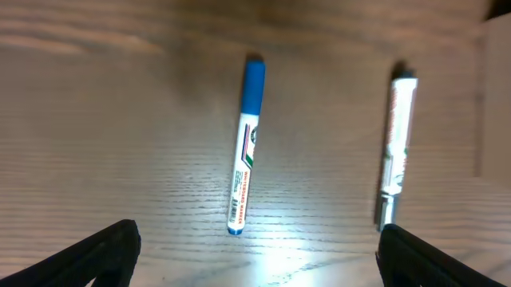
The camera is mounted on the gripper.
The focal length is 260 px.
what's the side-to-side gap from the fingers to the blue marker seen at (243,151)
Close to 1.0 cm left.

Say how far the tool tip is from the black-capped marker seen at (397,151).
About 16.7 cm straight-line.

Report the distance the blue marker seen at (243,151) lies ahead of the fingertips along the gripper's heading.
I'd say 10.8 cm.

